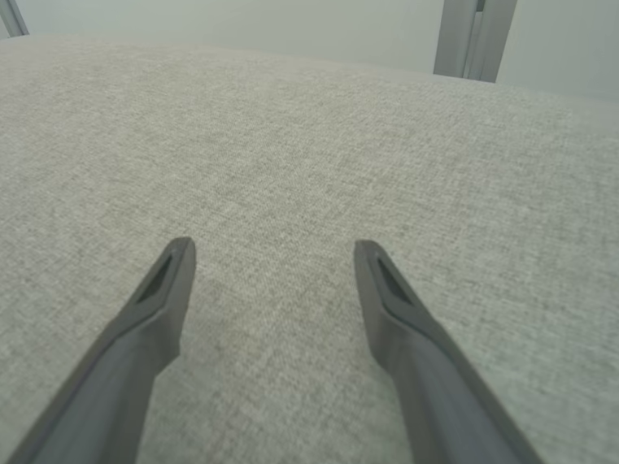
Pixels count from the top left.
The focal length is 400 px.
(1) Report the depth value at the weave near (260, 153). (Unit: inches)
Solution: 7 inches
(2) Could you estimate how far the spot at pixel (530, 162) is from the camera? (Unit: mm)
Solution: 160 millimetres
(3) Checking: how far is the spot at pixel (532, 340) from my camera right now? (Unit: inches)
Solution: 4 inches
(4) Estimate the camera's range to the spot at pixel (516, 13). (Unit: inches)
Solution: 18 inches
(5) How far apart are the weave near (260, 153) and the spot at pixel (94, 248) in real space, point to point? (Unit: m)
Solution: 0.08 metres
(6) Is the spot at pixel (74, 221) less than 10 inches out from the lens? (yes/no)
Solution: yes
